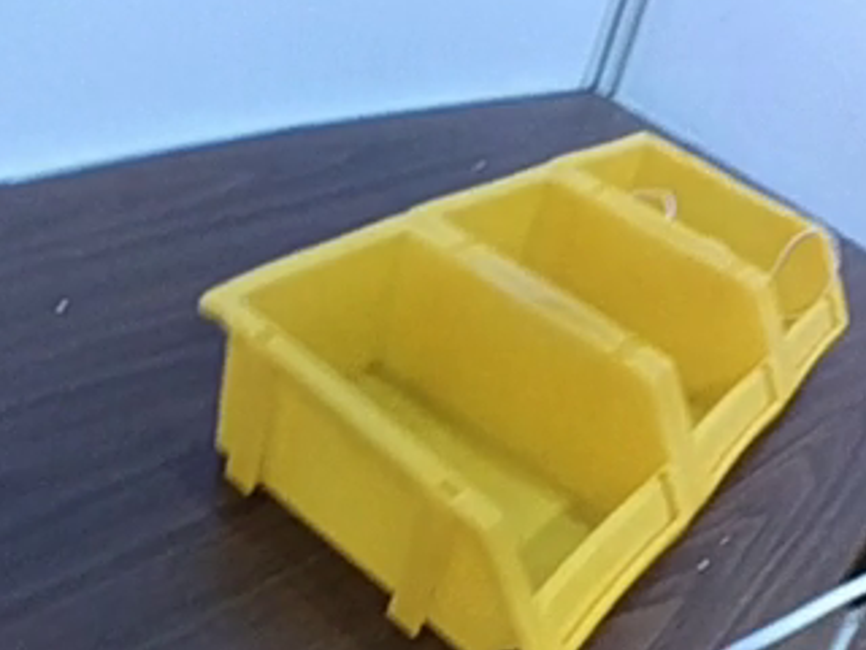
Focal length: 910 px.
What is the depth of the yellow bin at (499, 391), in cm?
38.8
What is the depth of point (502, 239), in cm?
48.0
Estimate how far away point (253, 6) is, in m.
0.585
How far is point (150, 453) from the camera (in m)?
0.354
